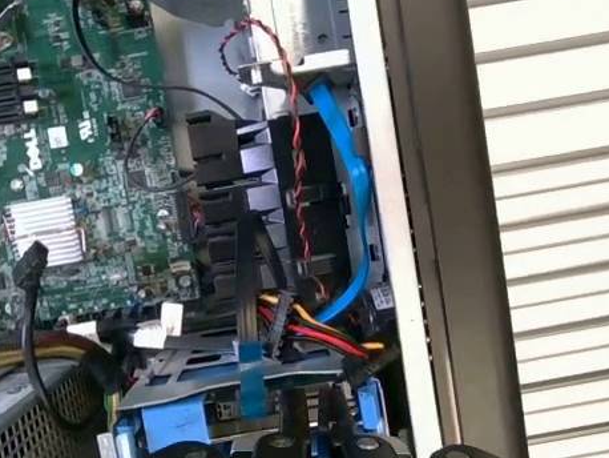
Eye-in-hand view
<question>Check: the spot at pixel x=125, y=365 nearer than 8in to camera?</question>
<answer>Nope</answer>
<question>Give me the range from the camera to the spot at pixel x=552, y=161. Answer in inches. A rough figure will do.</question>
<answer>Roughly 16in</answer>
<question>What's the depth of the spot at pixel x=515, y=380 in this frame, in inches? A rough figure will do.</question>
<answer>Roughly 8in</answer>
<question>What's the depth to the spot at pixel x=205, y=334, in inches? A rough figure will do.</question>
<answer>Roughly 12in</answer>
<question>What's the 3D distance the spot at pixel x=59, y=123 to the spot at pixel x=515, y=380, in inches? A rough figure will do.</question>
<answer>Roughly 12in</answer>
